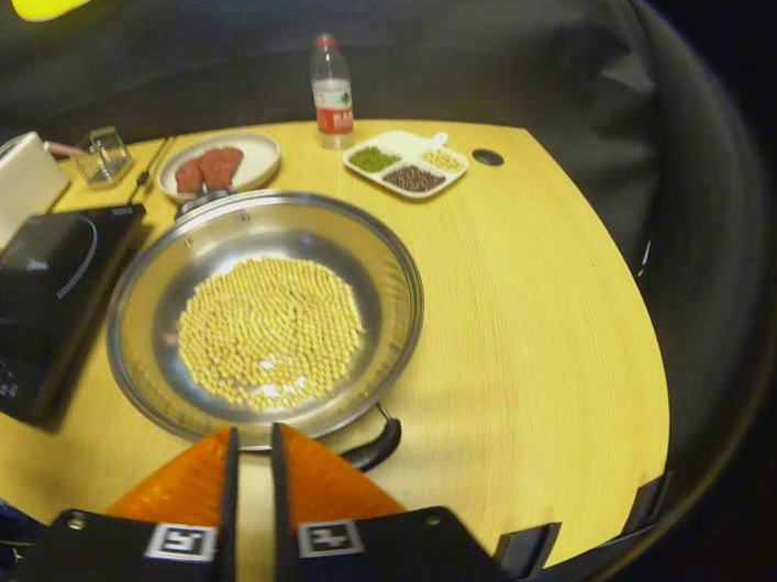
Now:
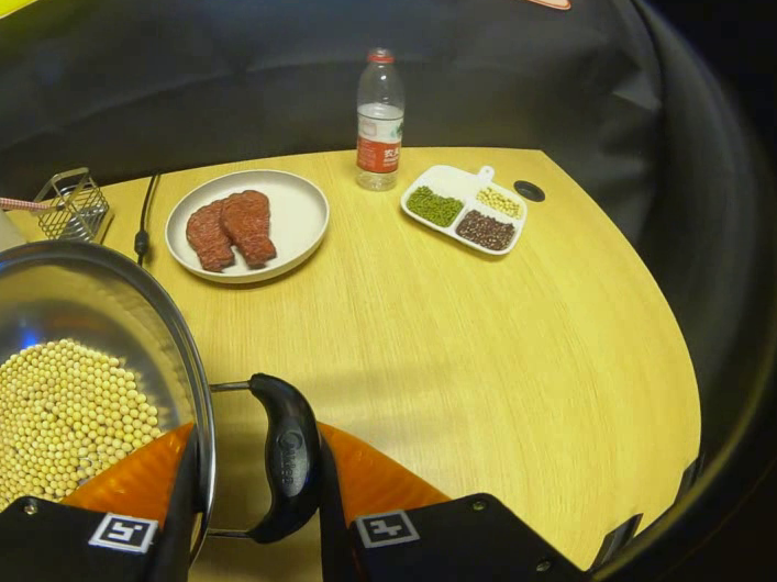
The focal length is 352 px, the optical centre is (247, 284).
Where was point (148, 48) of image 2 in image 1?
[164, 40]
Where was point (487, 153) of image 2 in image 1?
[458, 126]
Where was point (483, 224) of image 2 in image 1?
[414, 175]
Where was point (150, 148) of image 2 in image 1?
[169, 117]
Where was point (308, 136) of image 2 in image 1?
[292, 110]
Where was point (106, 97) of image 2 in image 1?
[134, 76]
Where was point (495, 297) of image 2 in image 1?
[399, 230]
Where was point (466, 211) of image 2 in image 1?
[402, 164]
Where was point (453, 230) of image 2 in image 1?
[380, 176]
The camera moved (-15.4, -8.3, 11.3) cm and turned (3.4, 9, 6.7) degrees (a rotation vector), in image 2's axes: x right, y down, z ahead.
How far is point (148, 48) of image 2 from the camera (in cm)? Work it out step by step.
Same point in image 1: (164, 40)
Lens distortion: too large to triangulate
Depth by eye ~ 39.3 cm
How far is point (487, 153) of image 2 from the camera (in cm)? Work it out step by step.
Same point in image 1: (458, 126)
Lens distortion: too large to triangulate
Depth by eye ~ 49.0 cm
